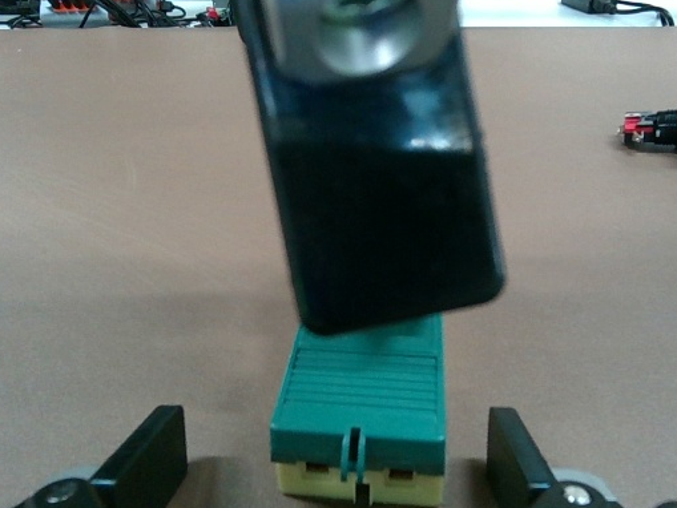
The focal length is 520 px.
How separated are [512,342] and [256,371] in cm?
9.3

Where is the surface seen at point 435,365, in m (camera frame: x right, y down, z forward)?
(0.026, 0.030, 0.139)

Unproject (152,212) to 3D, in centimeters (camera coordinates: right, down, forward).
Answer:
(-9.8, -2.2, 27.8)

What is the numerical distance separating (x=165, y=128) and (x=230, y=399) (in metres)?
0.27

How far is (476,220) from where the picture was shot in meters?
0.09

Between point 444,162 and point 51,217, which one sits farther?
point 51,217

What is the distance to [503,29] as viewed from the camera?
2.090 feet

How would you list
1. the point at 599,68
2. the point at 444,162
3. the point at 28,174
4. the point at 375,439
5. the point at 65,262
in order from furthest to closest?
the point at 599,68, the point at 28,174, the point at 65,262, the point at 375,439, the point at 444,162

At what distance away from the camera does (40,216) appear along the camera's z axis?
279 millimetres

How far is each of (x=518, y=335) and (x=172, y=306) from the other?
0.14 metres

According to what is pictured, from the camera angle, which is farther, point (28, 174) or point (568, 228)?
point (28, 174)

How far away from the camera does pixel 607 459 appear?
5.73 inches

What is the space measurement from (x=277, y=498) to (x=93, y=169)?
0.26 m

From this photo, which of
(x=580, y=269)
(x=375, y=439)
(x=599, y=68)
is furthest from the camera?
(x=599, y=68)

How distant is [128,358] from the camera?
19.0 centimetres

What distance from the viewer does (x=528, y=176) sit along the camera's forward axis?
0.30 meters

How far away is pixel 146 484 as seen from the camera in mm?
130

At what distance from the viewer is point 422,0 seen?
78mm

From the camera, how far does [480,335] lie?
19.0cm

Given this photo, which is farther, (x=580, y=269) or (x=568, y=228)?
(x=568, y=228)

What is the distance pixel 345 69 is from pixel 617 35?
664 millimetres

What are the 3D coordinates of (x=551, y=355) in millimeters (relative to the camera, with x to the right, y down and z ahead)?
(76, 36, 180)

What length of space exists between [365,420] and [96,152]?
11.67 inches
